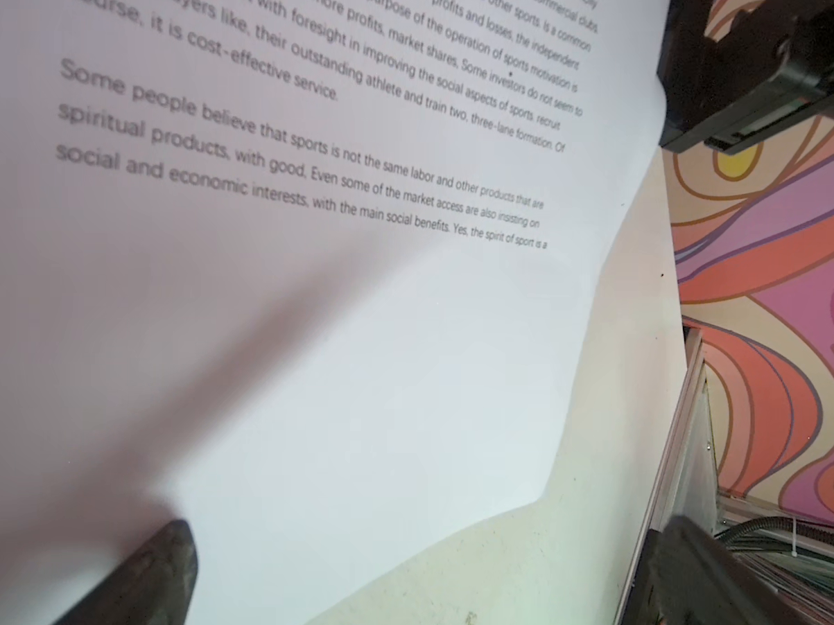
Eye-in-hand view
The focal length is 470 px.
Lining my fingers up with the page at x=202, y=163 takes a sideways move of 4.4 centimetres to the left.
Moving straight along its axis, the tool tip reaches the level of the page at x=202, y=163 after 3.5 centimetres.
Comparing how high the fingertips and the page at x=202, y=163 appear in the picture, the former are lower.
